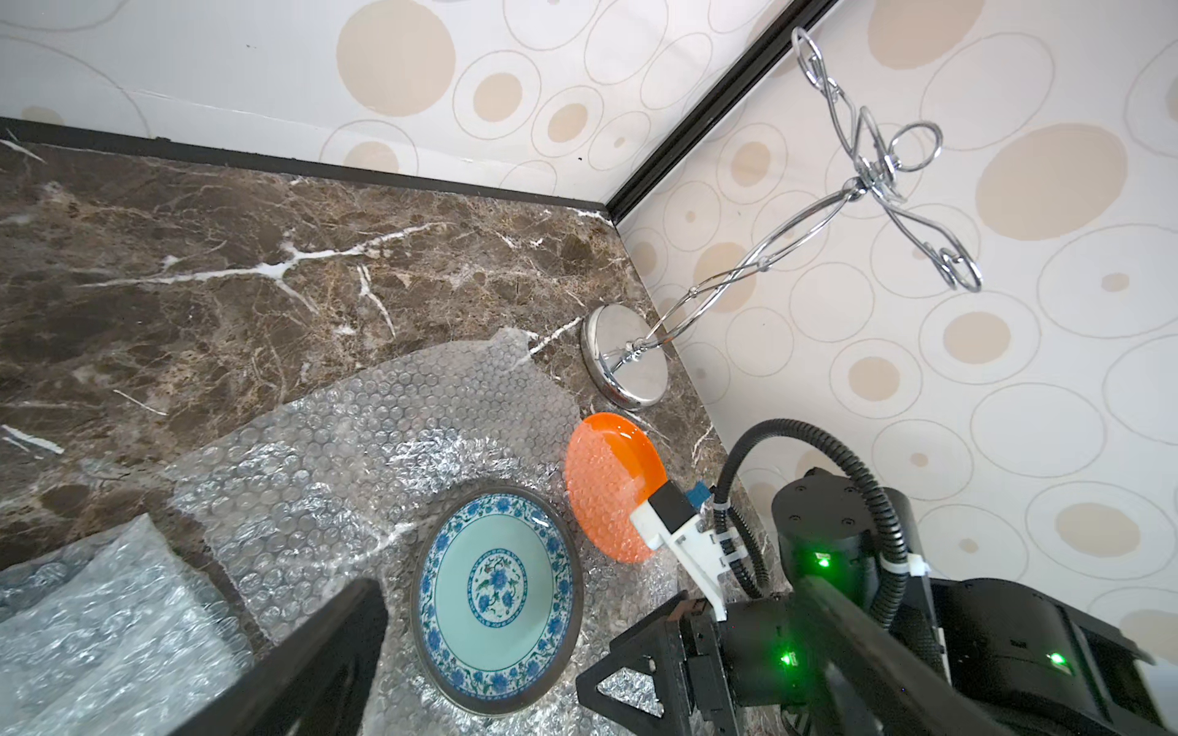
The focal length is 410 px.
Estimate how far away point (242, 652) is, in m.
0.224
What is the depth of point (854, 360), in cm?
57.4
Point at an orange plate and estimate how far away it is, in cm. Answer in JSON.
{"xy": [615, 473], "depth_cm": 45.6}
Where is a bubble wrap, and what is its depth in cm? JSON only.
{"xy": [321, 494], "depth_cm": 28.8}
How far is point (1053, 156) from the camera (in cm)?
42.5
